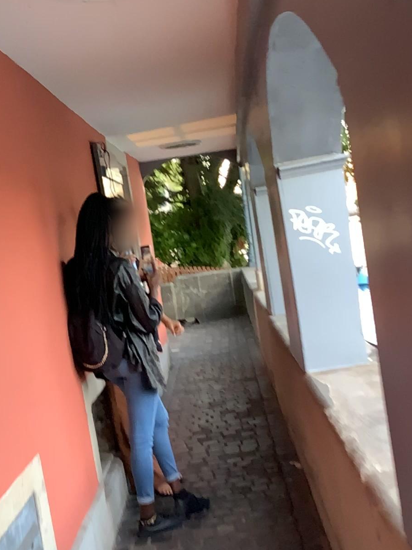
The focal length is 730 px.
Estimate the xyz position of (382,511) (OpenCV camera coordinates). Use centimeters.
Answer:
(45, 61, 183)

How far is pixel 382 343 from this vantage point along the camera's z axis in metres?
1.40

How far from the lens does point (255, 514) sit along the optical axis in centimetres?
355

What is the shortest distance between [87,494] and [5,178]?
1.46 meters

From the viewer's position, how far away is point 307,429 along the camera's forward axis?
342cm

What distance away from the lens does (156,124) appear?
506cm

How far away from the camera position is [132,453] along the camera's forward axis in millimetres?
3404

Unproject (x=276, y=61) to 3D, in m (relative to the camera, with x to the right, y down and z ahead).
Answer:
(0.25, -0.76, 2.69)

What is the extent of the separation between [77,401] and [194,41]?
1.59 meters

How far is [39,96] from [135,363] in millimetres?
1294

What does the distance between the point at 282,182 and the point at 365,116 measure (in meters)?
1.89

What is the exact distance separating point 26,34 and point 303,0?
1.32 metres

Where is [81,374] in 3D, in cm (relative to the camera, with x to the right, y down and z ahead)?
(-55, 44, 323)

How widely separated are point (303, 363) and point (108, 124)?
221 cm

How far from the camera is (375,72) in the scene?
45.1 inches

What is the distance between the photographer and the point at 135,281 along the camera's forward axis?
11.3ft

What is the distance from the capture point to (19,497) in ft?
7.01

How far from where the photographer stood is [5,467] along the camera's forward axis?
6.83 feet
